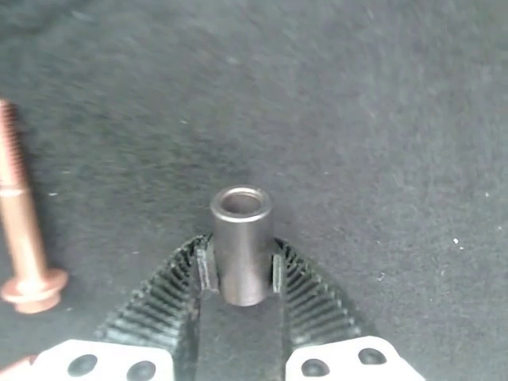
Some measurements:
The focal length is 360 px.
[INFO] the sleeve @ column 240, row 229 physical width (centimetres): 1.9
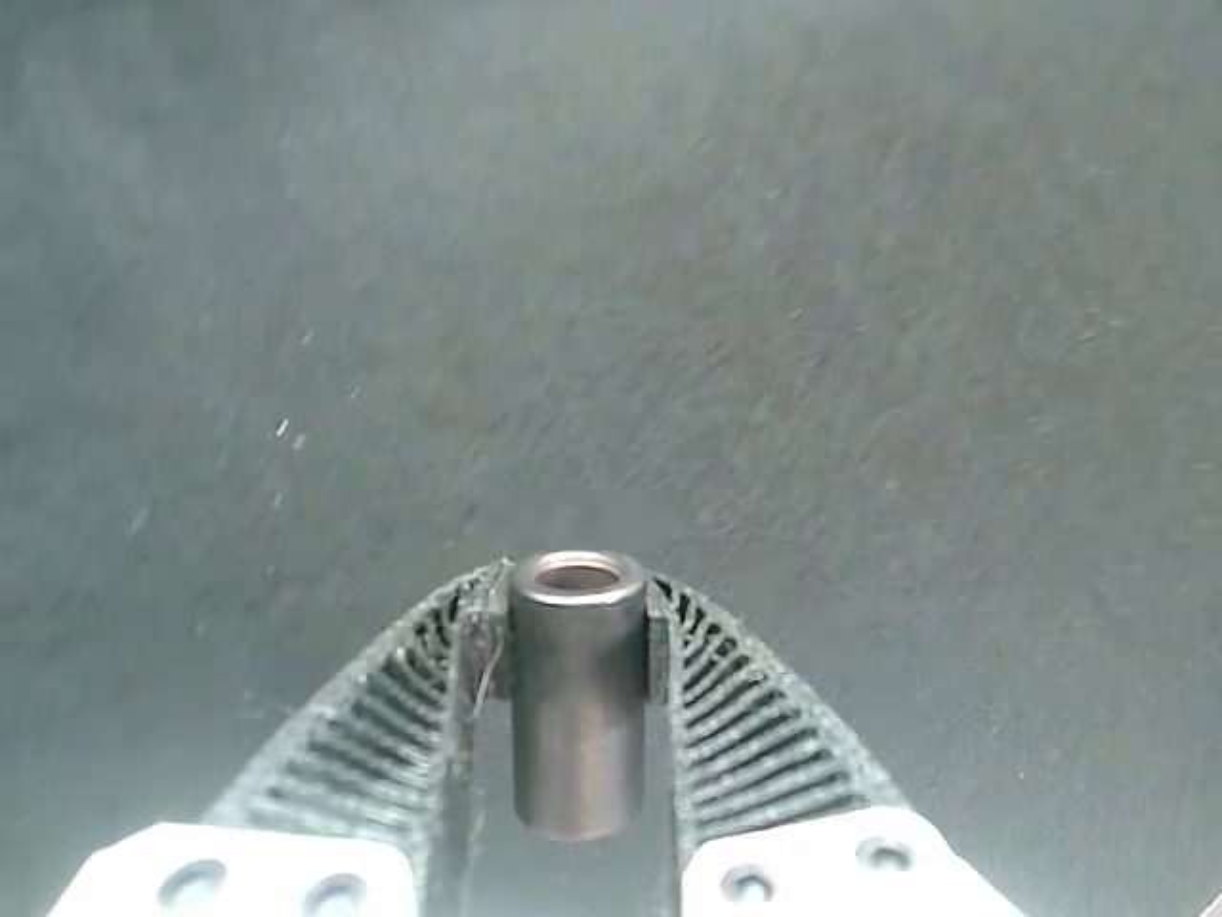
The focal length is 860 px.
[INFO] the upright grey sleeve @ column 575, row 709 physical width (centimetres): 2.0
